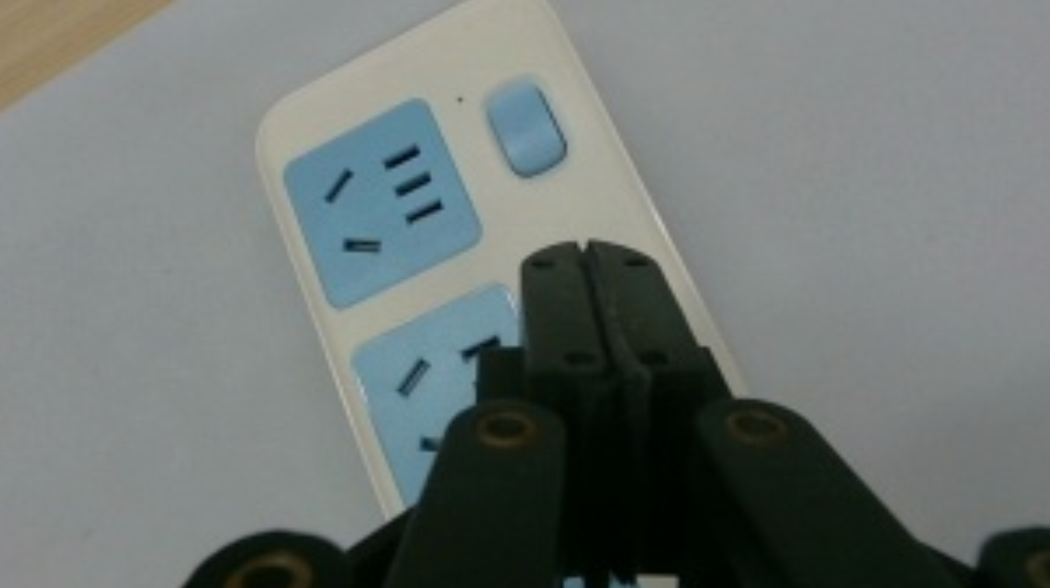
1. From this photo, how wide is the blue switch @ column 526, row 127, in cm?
1.1 centimeters
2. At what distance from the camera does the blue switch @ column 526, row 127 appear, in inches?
5.9 inches
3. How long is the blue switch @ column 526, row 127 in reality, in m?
0.019 meters
